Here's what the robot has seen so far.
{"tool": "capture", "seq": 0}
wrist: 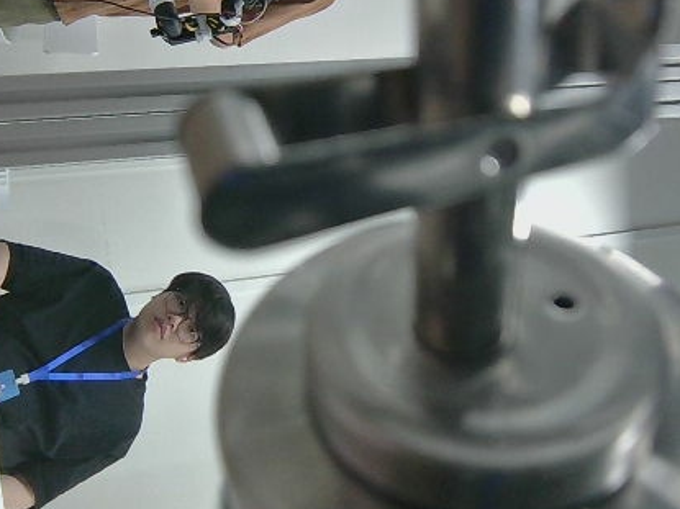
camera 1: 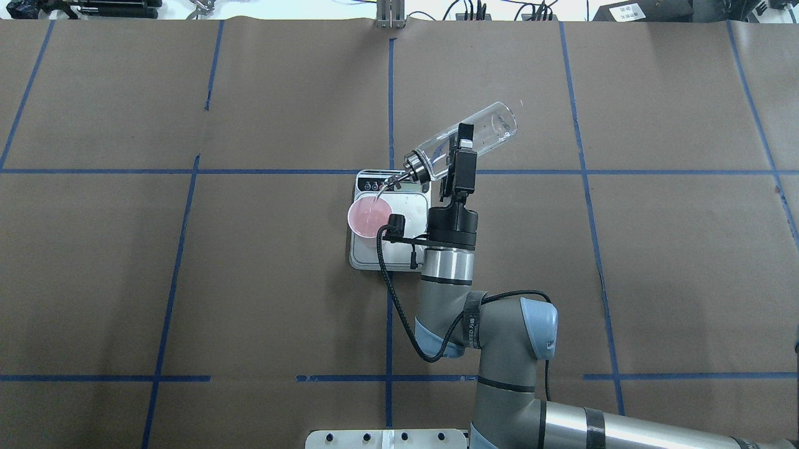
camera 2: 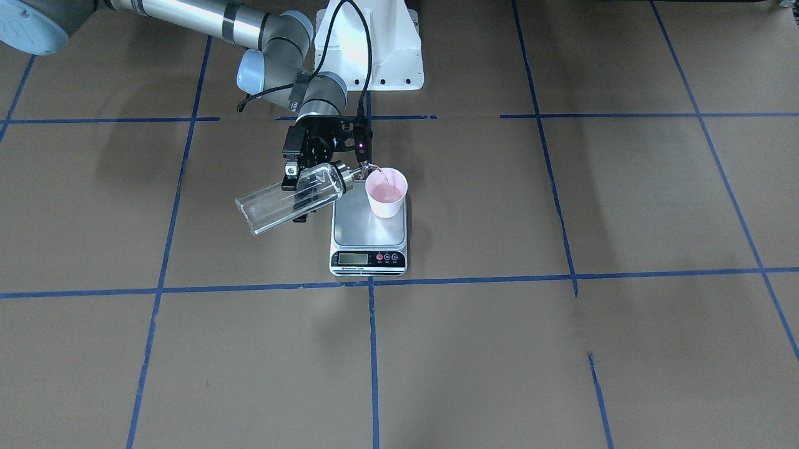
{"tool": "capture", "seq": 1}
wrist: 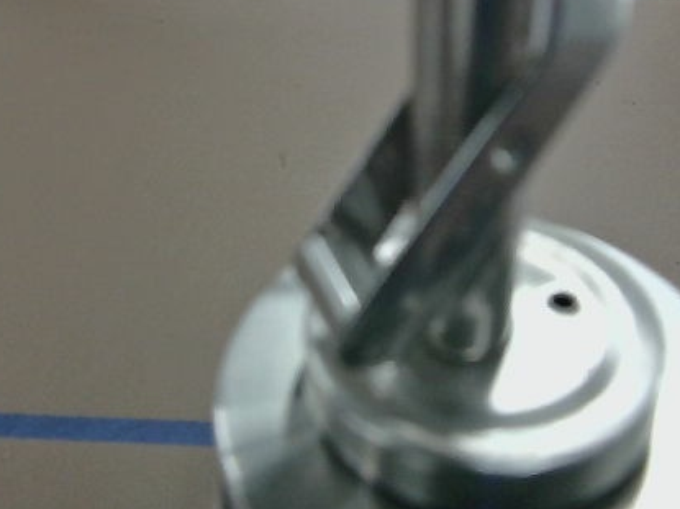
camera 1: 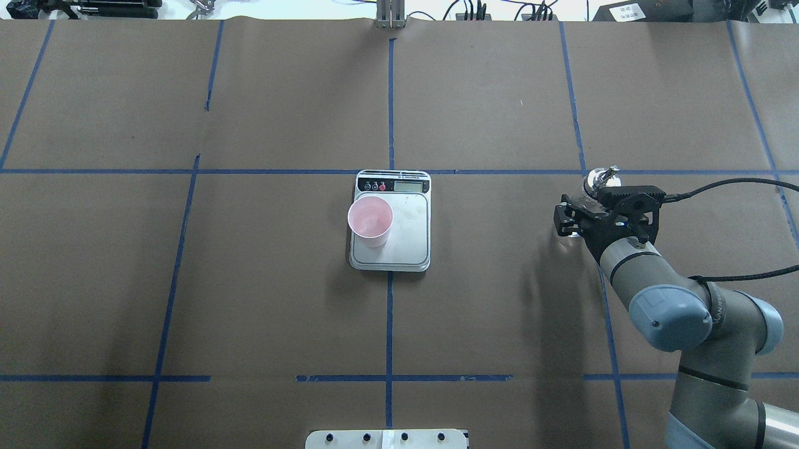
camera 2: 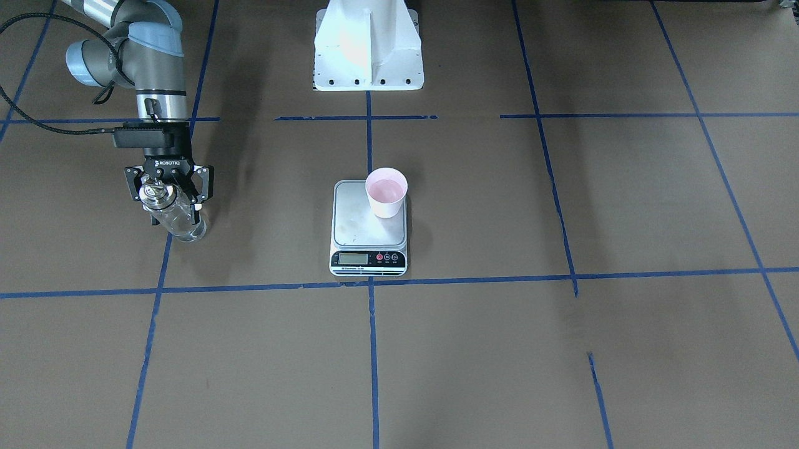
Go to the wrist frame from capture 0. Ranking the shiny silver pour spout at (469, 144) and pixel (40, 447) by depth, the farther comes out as pixel (40, 447).
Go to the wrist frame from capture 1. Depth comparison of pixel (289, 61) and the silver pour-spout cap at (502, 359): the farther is pixel (289, 61).
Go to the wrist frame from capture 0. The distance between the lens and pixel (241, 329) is sixteen centimetres.
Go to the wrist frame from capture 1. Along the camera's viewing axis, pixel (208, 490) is twenty-six centimetres out.
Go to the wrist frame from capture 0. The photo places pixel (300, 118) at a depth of thirteen centimetres.
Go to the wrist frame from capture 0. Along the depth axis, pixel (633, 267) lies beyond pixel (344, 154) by four centimetres.
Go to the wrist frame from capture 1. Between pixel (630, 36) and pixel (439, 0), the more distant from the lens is pixel (630, 36).
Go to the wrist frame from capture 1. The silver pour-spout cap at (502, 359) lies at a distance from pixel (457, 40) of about seven centimetres.
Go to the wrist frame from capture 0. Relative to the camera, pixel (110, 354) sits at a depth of one hundred eighty-one centimetres.
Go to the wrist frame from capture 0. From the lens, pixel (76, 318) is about one hundred seventy-six centimetres away.
